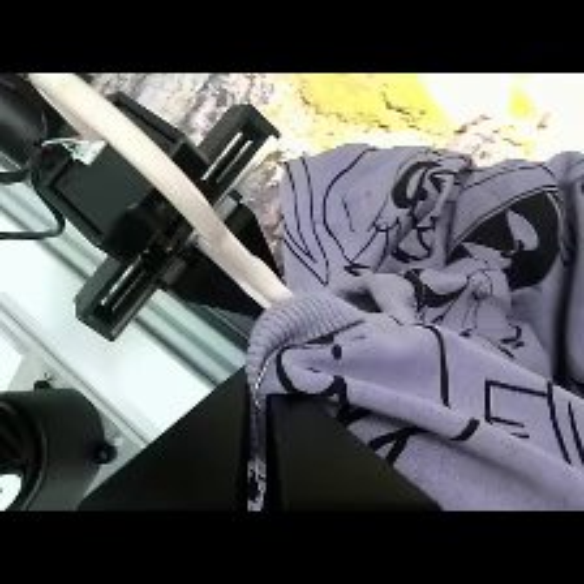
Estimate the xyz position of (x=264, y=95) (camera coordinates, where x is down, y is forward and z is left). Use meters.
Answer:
(-0.204, 0.535, -0.010)

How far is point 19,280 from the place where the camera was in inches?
26.29

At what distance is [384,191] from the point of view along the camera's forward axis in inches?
16.62

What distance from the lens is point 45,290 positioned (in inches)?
25.51

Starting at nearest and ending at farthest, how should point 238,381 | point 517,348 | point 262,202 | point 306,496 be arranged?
1. point 306,496
2. point 238,381
3. point 517,348
4. point 262,202

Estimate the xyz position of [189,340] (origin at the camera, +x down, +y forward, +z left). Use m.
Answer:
(0.016, 0.557, 0.060)

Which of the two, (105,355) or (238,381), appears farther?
(105,355)

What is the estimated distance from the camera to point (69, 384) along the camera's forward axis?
60.4 cm

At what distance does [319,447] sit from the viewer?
0.121 metres

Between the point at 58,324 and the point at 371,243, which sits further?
the point at 58,324

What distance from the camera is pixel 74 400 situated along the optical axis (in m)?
0.578

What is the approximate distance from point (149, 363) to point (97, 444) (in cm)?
9.0

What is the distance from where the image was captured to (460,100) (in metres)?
0.454

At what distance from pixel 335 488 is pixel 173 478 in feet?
0.093

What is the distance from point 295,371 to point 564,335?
0.312 metres

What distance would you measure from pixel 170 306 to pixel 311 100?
22.5 centimetres

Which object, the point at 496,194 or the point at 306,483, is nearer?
the point at 306,483

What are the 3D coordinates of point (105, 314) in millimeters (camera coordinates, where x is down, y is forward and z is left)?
(-5, 315, 78)

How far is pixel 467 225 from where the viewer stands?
0.401 metres

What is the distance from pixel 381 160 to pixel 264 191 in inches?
4.58

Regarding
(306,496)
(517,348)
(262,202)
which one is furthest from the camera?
(262,202)

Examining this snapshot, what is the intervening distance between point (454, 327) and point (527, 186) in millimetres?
104

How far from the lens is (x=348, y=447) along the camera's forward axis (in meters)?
0.121
